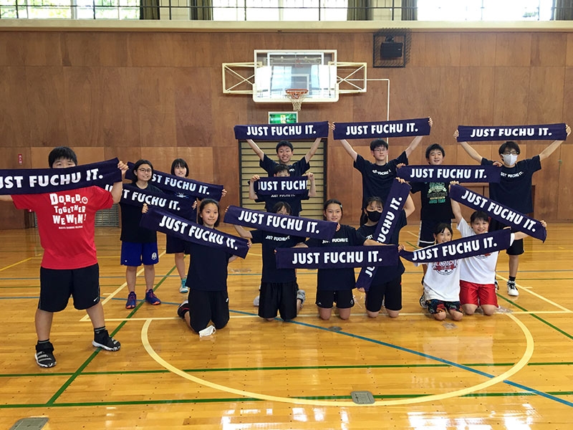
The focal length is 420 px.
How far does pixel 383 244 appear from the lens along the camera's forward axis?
5.85 metres

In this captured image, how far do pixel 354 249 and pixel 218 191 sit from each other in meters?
2.75

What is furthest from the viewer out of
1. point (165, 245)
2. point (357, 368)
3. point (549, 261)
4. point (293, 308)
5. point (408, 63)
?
point (408, 63)

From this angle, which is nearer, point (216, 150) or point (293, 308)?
point (293, 308)

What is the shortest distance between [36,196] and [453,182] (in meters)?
5.51

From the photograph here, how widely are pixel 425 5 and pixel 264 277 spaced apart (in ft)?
43.8

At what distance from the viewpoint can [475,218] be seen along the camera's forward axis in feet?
20.0

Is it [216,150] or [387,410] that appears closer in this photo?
[387,410]

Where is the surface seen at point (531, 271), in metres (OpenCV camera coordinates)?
(5.00, 1.16, 8.46)

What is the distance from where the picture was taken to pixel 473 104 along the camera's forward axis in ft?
47.3

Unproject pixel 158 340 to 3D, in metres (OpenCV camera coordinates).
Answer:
(-1.61, 1.58, 5.24)

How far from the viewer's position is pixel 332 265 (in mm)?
5602

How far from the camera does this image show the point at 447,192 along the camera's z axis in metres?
6.81

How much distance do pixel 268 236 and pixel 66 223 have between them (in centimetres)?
251

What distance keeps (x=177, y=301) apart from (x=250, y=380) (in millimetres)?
2977

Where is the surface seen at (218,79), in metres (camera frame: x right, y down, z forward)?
(-2.33, -4.60, 14.16)

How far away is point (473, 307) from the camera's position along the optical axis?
6.02 m

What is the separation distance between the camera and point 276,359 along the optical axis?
4.70m

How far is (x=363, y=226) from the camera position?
20.0 feet

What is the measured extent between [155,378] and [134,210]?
280 centimetres

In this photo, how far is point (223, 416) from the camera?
3.61 m

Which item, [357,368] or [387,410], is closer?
[387,410]

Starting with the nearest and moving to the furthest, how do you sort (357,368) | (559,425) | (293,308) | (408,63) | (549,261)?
(559,425), (357,368), (293,308), (549,261), (408,63)
